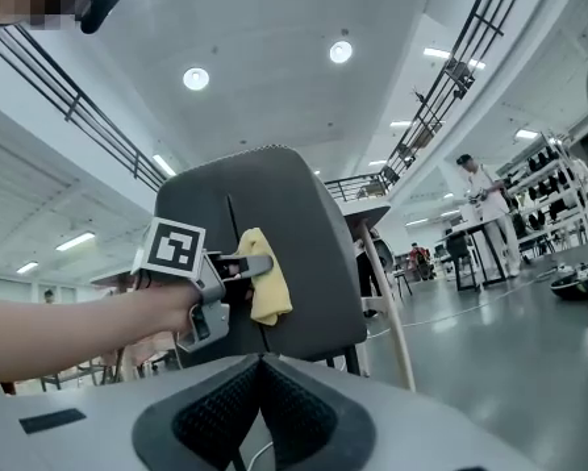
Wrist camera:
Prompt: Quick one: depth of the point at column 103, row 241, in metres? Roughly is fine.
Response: 3.5 m

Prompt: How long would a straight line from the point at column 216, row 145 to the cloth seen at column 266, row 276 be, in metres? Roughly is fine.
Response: 7.5 m

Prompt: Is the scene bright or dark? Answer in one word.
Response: Bright

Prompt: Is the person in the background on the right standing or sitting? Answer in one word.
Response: Standing

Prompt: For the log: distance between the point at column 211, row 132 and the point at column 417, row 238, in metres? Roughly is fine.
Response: 8.8 m

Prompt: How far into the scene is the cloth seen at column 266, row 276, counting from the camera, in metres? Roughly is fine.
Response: 0.3 m

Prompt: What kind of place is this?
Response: A large indoor workspace

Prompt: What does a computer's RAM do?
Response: It temporarily holds the data and programs that the computer is currently using.

